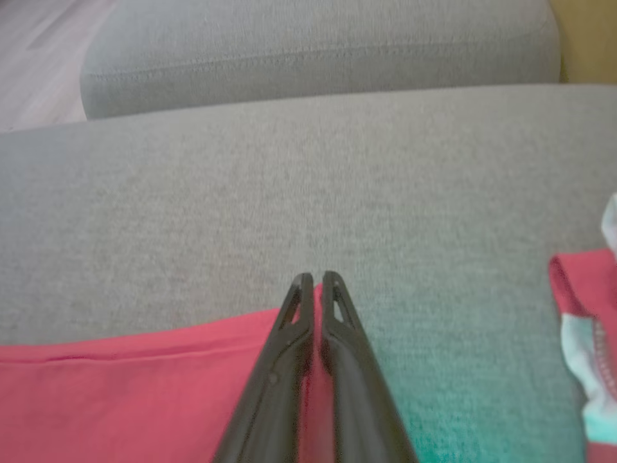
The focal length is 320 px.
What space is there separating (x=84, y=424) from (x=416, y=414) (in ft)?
0.347

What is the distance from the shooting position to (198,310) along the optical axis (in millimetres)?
121

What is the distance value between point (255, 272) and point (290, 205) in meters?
0.038

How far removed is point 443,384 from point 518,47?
1.102 feet

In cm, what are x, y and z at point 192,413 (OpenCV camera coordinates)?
(-3.6, 5.7, 9.4)

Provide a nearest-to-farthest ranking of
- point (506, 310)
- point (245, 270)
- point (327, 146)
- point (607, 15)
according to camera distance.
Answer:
point (506, 310), point (245, 270), point (327, 146), point (607, 15)

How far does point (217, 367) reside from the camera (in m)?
0.103

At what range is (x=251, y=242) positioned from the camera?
0.139 m

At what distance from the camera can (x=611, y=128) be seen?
0.167m

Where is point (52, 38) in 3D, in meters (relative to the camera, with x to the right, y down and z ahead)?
(-1.064, -0.801, 1.338)

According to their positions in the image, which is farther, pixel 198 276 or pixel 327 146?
pixel 327 146

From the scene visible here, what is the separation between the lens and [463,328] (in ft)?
0.349

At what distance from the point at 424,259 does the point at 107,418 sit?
4.89 inches

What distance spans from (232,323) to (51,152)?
191 millimetres

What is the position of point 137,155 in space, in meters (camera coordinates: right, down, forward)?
(-0.102, -0.045, 0.193)

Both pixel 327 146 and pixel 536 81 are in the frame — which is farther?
pixel 536 81

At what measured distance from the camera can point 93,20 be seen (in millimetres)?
1370

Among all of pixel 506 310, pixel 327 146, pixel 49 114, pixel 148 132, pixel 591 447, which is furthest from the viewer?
pixel 49 114

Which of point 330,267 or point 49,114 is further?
point 49,114

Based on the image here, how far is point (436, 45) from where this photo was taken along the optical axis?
29.8 centimetres

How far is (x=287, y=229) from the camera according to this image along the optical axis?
5.54 inches

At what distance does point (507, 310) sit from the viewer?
108mm

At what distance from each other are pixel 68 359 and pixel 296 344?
0.093 meters
